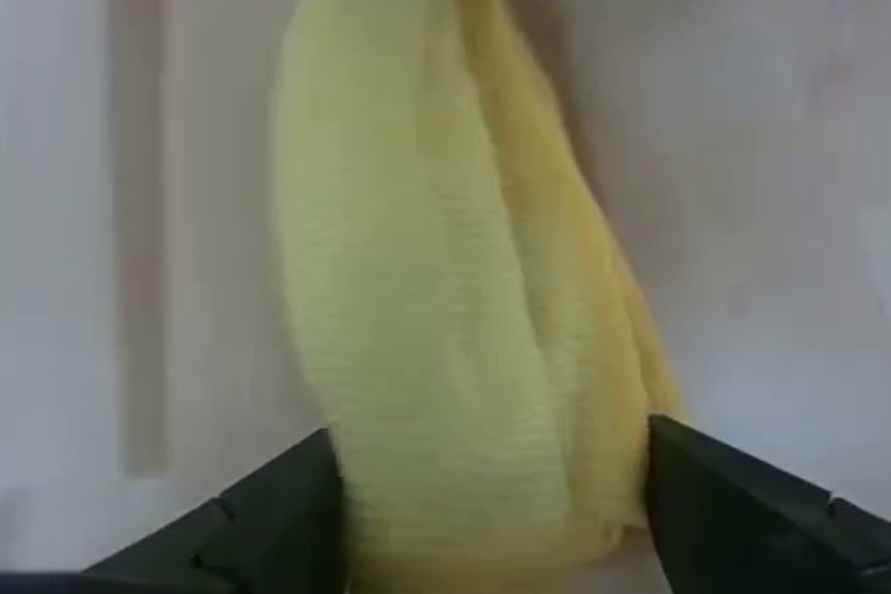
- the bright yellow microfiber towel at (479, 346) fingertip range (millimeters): 17
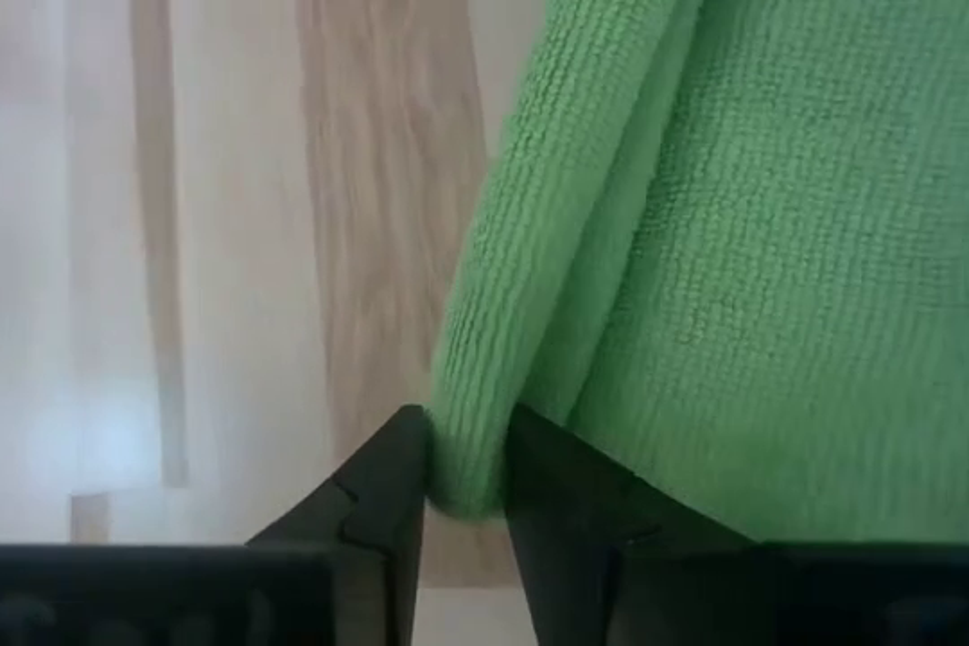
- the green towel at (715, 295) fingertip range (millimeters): 55
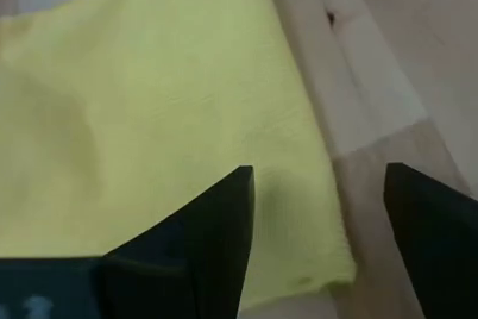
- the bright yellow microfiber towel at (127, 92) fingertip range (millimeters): 88
